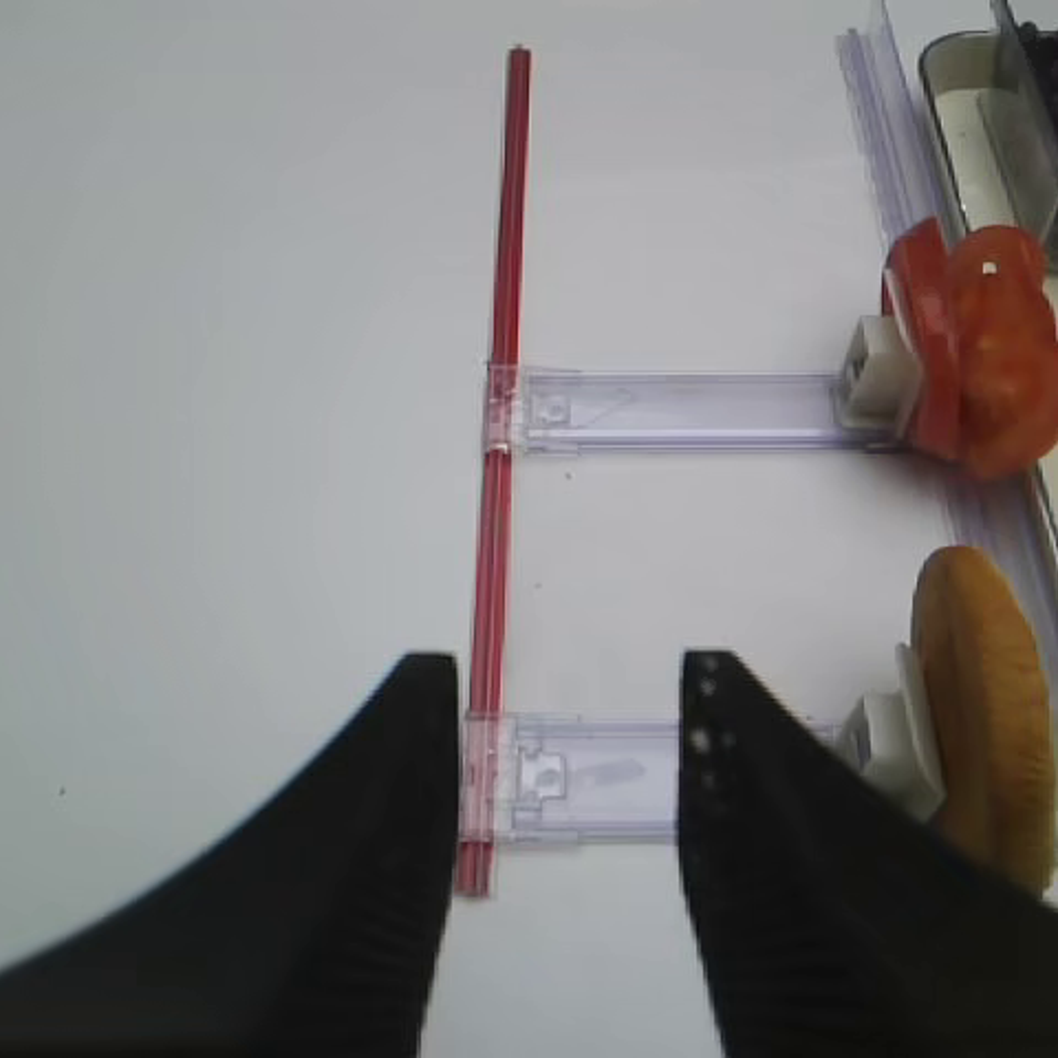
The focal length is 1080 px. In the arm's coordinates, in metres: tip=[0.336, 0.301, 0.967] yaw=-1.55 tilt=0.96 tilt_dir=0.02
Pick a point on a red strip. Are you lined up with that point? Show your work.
Red strip: at (494, 527)
Spot straight below the gripper: (560, 1012)
Offset right in the image ≈ -0.023 m
Offset up in the image ≈ 0.156 m
Image right, in the arm's axes = (cos(yaw), sin(yaw)) = (cos(-1.55), sin(-1.55)) = (0.021, -1.000)
Image up, in the arm's axes = (-sin(yaw), cos(yaw)) = (1.000, 0.021)
Move = offset right · image right + offset up · image up = -0.023 · (0.021, -1.000) + 0.156 · (1.000, 0.021) = (0.156, 0.026) m
New position = tip + move = (0.336, 0.301) + (0.156, 0.026) = (0.492, 0.327) m
Length of the move = √(0.156² + 0.026²) = 0.158 m
Lined up (within 0.02 m)? 0.158 ≥ 0.02, so no
